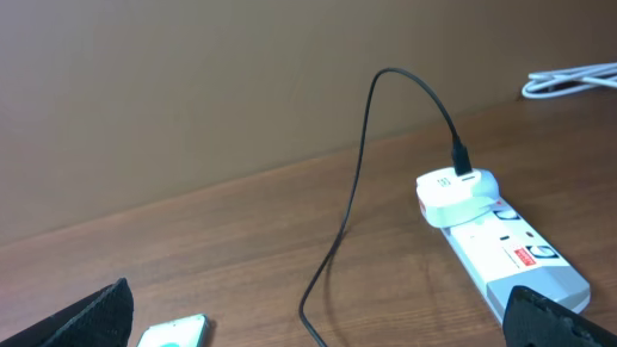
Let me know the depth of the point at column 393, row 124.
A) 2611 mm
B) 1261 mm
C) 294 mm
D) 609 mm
D) 609 mm
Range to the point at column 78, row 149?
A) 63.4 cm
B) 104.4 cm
A) 63.4 cm
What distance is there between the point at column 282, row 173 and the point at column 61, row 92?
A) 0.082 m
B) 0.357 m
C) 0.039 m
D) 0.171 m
B) 0.357 m
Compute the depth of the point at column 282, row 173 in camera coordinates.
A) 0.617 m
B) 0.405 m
A) 0.617 m
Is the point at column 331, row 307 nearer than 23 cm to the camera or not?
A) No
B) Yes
A) No
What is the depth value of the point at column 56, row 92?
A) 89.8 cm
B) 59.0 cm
B) 59.0 cm
